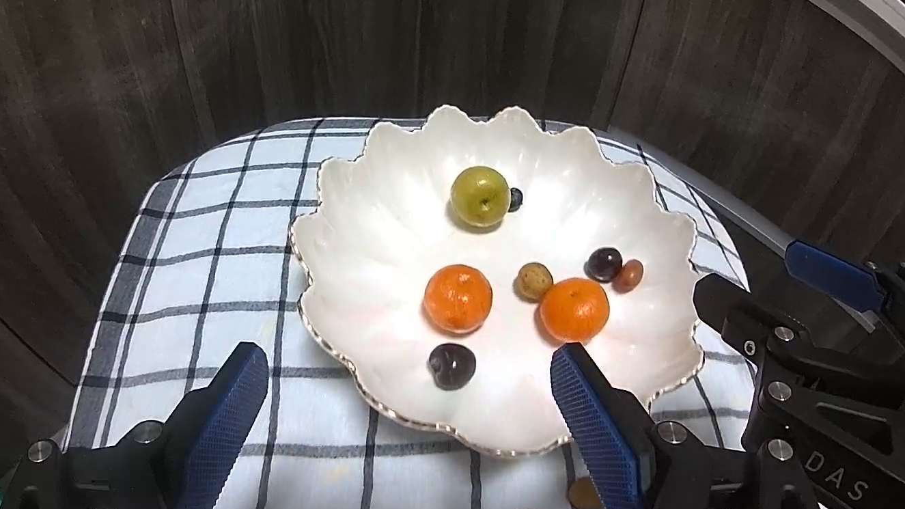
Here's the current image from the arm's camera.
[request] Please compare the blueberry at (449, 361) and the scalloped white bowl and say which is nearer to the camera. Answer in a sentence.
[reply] In this photo, of the blueberry at (449, 361) and the scalloped white bowl, the one closer to the camera is the blueberry.
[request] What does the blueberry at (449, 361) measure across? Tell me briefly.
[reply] The estimated width of the blueberry at (449, 361) is 2.7cm.
